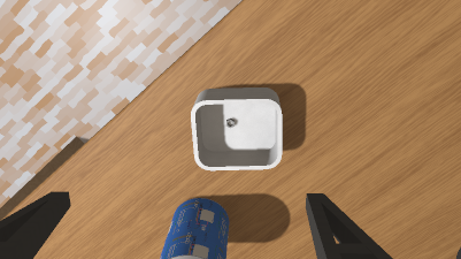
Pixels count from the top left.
by how far is the can above or below the gripper axis in the wrist cam image
Use cm. Jog 21.2cm down.
How much do the fingers need to go left or right to get in line with the tray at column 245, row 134 (cm)? 1.2cm right, roughly.
how far till the fingertips are even with the tray
Use cm. Estimated 32.5cm.
How big is the gap between the gripper tips and the surface at column 182, row 111 (cm)? Something like 34.6cm.
Tell me how far into the scene the can sits, measured from the camera. Use cm. 37.6cm.
how far do the fingers have to go forward to get to the surface at column 236, row 115
Use cm. The surface at column 236, row 115 is 32.4cm ahead.
Work out how far the gripper fingertips are from the surface at column 363, row 71. Use cm. It's 36.0cm.
